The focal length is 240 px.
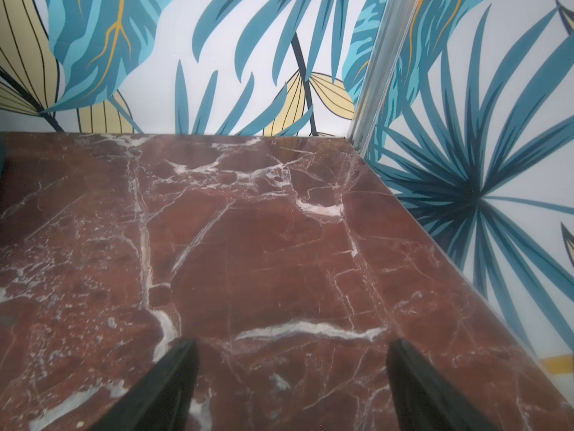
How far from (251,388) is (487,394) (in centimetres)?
18.6

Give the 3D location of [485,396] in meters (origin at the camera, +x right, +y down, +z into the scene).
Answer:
(0.157, 0.133, 0.190)

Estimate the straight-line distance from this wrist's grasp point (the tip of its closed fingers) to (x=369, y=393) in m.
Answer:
0.127

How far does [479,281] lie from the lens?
0.324 m

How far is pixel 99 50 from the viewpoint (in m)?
0.341

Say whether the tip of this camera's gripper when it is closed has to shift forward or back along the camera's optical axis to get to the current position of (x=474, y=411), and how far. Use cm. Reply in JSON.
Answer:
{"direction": "back", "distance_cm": 3.5}

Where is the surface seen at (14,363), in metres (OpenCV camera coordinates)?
(-0.181, 0.091, 0.164)

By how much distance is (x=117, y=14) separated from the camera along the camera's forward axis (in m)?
0.325

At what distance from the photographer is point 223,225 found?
27.6cm

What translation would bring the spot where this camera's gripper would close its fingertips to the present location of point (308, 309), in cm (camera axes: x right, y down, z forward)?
(1.8, 3.0, 12.4)

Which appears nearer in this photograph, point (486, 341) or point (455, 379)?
point (455, 379)

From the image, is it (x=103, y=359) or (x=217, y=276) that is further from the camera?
(x=217, y=276)

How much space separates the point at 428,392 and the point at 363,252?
0.215 m

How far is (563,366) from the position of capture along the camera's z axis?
0.821 feet

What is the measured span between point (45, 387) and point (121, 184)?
0.204 m

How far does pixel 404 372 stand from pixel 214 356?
5.71 inches

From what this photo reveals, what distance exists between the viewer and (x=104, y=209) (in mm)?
268

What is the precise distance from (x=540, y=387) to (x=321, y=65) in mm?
478

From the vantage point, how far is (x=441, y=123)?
0.357m

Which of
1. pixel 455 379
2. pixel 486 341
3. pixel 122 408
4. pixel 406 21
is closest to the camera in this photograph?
pixel 122 408

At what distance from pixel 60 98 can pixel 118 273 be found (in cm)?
31.4

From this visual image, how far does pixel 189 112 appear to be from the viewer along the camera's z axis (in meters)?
0.423

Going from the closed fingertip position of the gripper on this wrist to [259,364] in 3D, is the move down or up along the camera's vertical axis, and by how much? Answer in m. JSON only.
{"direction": "down", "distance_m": 0.055}

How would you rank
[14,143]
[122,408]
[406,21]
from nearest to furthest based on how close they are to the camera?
[122,408]
[14,143]
[406,21]

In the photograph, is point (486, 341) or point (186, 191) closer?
point (486, 341)

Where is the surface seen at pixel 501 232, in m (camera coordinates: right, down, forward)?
(0.263, 0.020, 0.293)

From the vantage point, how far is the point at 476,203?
318mm
